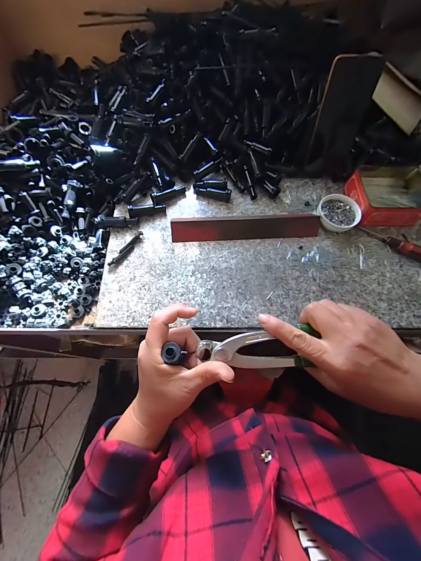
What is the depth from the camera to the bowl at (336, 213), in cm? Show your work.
Edges: (317, 213), (361, 213)
Real span across the view: about 8.0 cm
Span in pixels = 361 - 317 = 44 px
Focal length: about 230 px
Distance = focal length * real span / span in pixels = 230 * 8.0 / 44 = 41.8 cm
